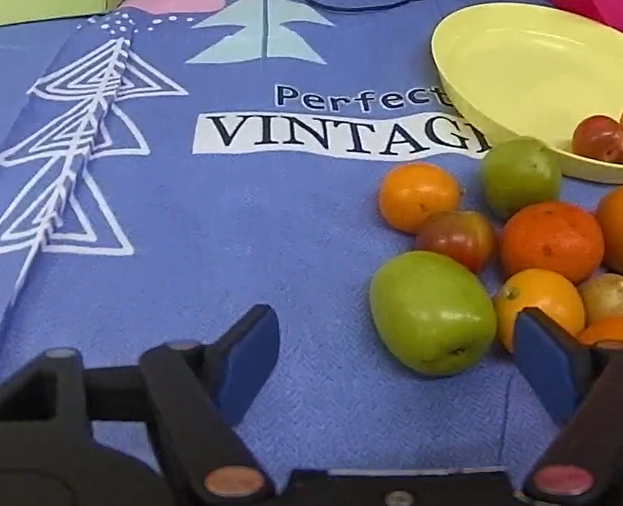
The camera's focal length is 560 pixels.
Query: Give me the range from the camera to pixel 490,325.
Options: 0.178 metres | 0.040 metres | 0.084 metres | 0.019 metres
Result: 0.178 metres
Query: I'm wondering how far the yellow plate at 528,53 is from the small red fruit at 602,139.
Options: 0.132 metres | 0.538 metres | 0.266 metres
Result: 0.132 metres
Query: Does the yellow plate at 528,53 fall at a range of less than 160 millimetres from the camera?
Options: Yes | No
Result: No
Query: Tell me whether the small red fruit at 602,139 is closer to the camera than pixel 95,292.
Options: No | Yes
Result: No
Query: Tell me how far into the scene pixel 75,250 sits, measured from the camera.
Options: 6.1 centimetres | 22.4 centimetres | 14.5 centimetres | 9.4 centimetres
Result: 22.4 centimetres
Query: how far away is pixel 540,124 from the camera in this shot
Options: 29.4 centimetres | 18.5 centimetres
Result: 29.4 centimetres
